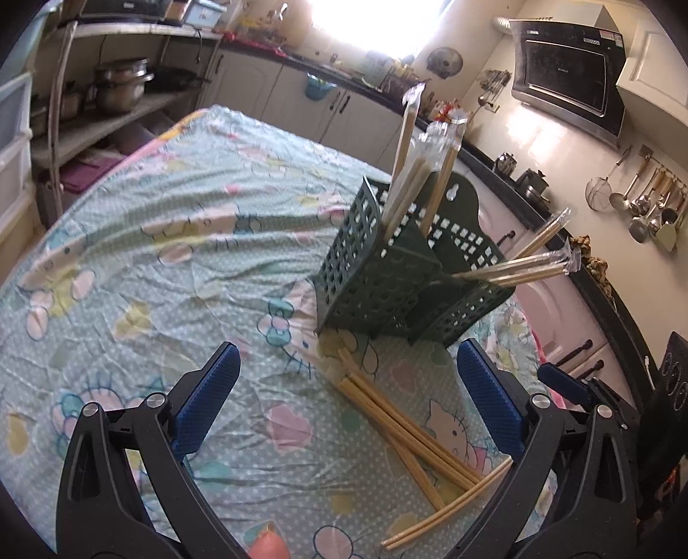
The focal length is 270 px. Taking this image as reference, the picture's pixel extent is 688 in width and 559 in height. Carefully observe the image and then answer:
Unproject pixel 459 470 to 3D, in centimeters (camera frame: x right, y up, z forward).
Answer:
(10.5, -17.6, 18.3)

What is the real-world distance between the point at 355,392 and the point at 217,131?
497 mm

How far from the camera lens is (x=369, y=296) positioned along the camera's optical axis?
0.710 ft

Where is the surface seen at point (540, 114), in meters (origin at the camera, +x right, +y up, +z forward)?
(1.178, 0.975, 1.041)

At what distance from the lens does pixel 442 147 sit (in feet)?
0.341

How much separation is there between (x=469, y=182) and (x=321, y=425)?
24.7 cm

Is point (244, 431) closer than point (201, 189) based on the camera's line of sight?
Yes

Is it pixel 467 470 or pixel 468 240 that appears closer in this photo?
pixel 467 470

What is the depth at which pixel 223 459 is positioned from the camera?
127 millimetres

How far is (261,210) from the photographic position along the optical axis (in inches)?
12.32

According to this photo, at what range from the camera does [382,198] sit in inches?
8.99

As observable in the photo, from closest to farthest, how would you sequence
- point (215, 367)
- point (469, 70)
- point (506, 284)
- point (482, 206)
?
point (215, 367) → point (506, 284) → point (482, 206) → point (469, 70)

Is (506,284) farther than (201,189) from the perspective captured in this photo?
No

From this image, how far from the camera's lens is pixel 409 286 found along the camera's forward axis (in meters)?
0.212

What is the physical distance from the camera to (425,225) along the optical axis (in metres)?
0.225

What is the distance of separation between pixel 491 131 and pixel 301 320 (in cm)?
191.6

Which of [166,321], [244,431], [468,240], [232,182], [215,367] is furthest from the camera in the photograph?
[232,182]

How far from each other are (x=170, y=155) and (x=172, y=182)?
0.087 meters

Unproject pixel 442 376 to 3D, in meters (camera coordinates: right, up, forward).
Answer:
(0.106, -0.106, 0.263)

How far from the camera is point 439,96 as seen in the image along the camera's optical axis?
5.578 feet

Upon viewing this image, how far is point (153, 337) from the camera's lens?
156mm

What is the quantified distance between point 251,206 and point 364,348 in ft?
0.702

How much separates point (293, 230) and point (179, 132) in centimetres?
31.8
